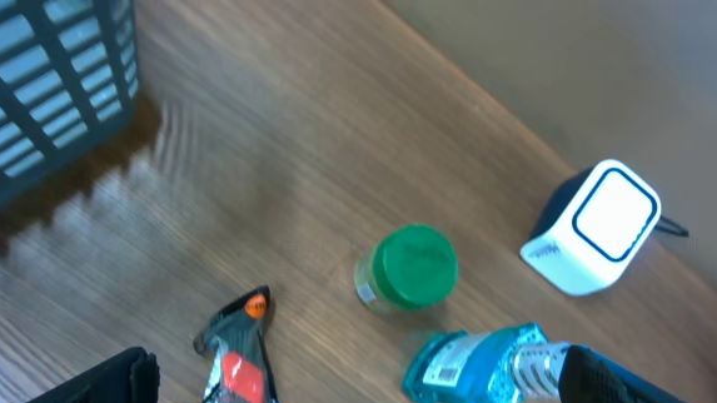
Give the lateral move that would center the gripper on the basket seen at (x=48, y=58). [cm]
Seen from the wrist camera, the basket seen at (x=48, y=58) is offset from the fingertips by 17.6 centimetres left.
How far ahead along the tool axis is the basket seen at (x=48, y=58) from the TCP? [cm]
Moving straight along its axis, the tool tip reaches the level of the basket seen at (x=48, y=58) after 17.5 centimetres.
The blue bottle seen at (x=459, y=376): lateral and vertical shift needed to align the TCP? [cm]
Centering the claw on the blue bottle seen at (x=459, y=376) means moving it 7.4 centimetres right and 15.5 centimetres down.
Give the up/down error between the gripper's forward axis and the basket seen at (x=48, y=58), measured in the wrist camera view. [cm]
The TCP, moving up or down in the tool frame to center on the basket seen at (x=48, y=58), needs to go 5.8 centimetres up.
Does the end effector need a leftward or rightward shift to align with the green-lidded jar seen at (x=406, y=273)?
To grasp the green-lidded jar seen at (x=406, y=273), the jaws have to slide right.
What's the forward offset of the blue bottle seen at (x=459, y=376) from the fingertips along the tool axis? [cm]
Along the tool axis, the blue bottle seen at (x=459, y=376) sits beyond the tool tip by 14.6 centimetres.
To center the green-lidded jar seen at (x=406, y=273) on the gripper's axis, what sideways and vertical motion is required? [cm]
The in-plane displacement from the gripper axis to the green-lidded jar seen at (x=406, y=273) amounts to 3.7 centimetres right and 10.0 centimetres down.
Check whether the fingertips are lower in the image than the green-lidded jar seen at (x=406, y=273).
Yes.
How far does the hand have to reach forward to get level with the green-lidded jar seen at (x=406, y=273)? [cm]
In the pointing direction, the distance still to close between the jaws and the green-lidded jar seen at (x=406, y=273) is 19.8 centimetres.
